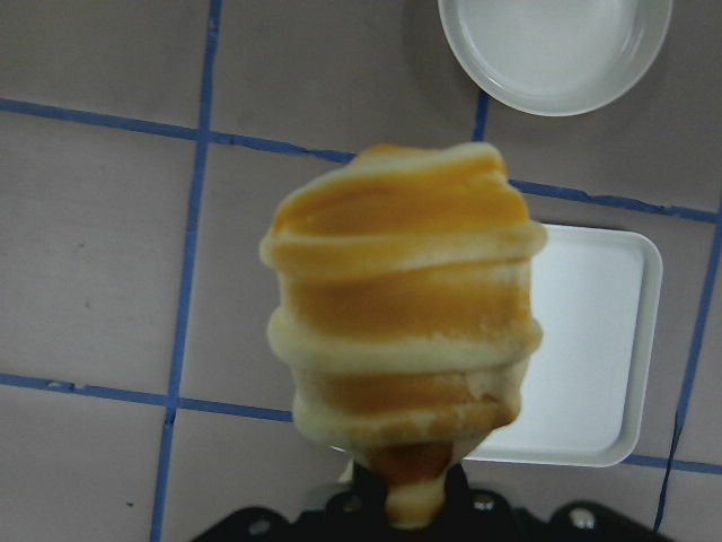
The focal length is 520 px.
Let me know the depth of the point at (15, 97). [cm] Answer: 43.9
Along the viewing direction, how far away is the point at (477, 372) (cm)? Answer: 11.6
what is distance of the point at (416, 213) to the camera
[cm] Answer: 11.2
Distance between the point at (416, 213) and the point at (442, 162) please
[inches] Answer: 0.6
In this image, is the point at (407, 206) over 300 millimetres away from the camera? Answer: no
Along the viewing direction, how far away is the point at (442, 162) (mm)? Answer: 118
